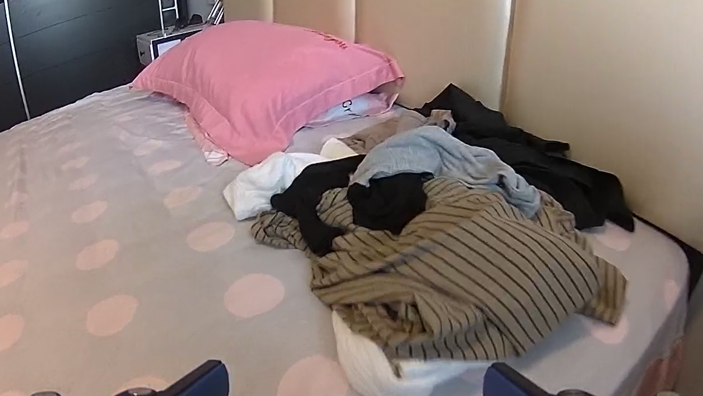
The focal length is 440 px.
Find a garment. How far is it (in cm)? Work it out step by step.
Pixel: (421, 150)
Edge pixels: (371, 150), (525, 180)
Apparent size = √((525 - 371)² + (180 - 150)²) = 157 px
True size ≈ 19.1 cm
Distance from the camera = focal length · true size / apparent size = 440 · 19.1 / 157 = 53.5 cm
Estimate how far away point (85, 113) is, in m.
1.16
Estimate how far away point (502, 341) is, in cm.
37.2
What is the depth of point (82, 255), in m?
0.56
